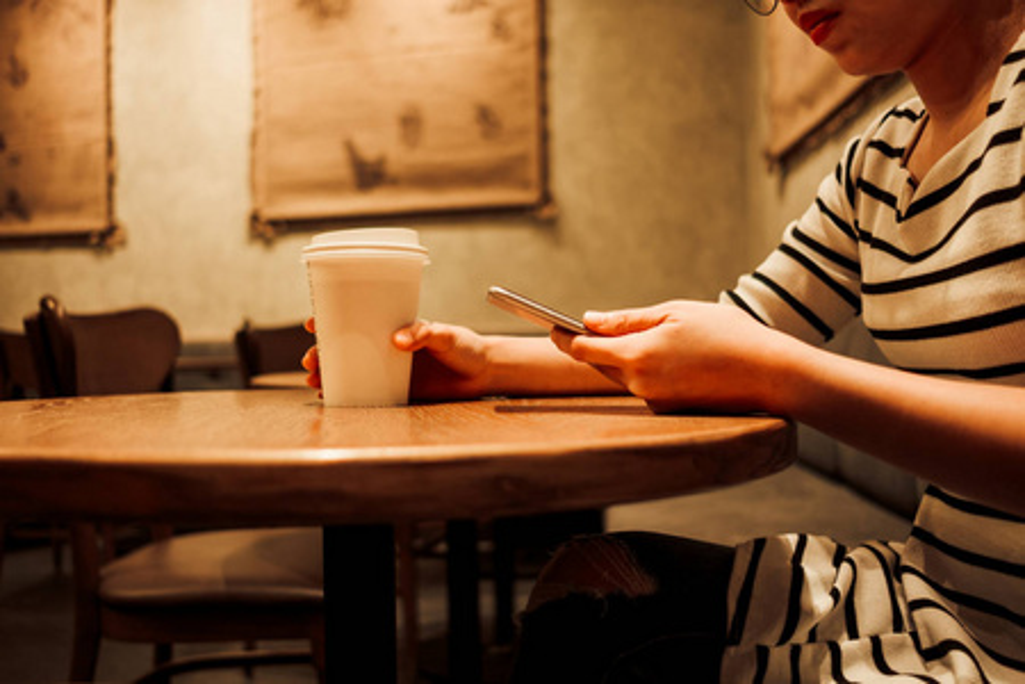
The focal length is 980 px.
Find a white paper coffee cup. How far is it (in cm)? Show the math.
Location: (365, 311)
Edges: (363, 404), (365, 229)
Size in pixels = √((365 - 363)² + (404 - 229)²) = 175 px
Physical size ≈ 13.3 cm
Depth = focal length × physical size / size in pixels = 980 × 13.3 / 175 = 74.5 cm
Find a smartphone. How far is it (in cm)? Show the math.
Location: (534, 311)
Edges: (488, 292), (588, 334)
Size in pixels = √((588 - 488)² + (334 - 292)²) = 108 px
Physical size ≈ 7.9 cm
Depth = focal length × physical size / size in pixels = 980 × 7.9 / 108 = 71.7 cm
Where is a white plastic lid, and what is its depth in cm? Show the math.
Location: (365, 242)
Edges: (304, 249), (424, 247)
Size in pixels = √((424 - 304)² + (249 - 247)²) = 120 px
Physical size ≈ 9.1 cm
Depth = focal length × physical size / size in pixels = 980 × 9.1 / 120 = 74.3 cm
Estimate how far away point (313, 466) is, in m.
0.485
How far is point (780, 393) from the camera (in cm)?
64.1
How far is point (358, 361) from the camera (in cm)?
75.4
